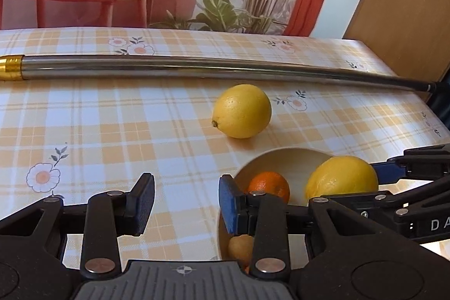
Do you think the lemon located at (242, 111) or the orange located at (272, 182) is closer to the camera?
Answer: orange
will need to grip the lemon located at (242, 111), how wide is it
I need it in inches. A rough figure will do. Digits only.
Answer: 2
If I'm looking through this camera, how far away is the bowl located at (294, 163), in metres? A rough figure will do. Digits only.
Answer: 0.27
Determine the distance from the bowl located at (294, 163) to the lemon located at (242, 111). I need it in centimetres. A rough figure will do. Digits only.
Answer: 7
